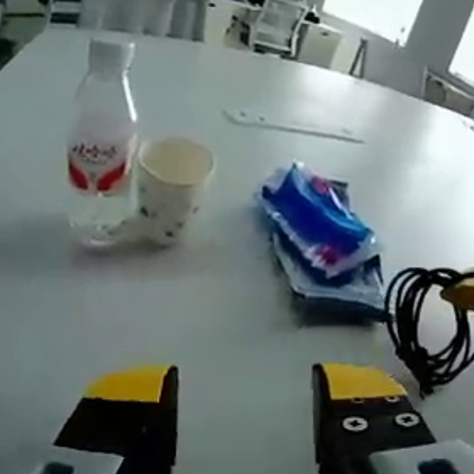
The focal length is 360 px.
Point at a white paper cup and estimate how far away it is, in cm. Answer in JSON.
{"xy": [176, 166], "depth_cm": 32.6}
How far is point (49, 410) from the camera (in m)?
0.17
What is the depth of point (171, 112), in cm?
55.6
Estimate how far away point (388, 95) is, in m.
1.21
